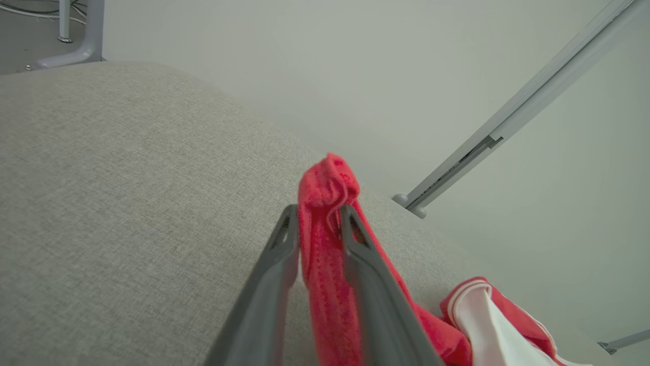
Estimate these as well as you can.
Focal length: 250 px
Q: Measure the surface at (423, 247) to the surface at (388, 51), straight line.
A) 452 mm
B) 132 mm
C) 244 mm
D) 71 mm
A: A)
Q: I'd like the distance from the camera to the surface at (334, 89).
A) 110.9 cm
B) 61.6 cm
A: B)
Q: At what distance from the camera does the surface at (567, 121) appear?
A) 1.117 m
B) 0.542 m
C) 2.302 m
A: B)
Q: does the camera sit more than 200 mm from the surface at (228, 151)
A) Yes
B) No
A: A)
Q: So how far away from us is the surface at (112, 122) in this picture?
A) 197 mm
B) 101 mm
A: A)
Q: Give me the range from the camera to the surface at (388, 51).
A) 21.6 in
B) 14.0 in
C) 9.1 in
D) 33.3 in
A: A)
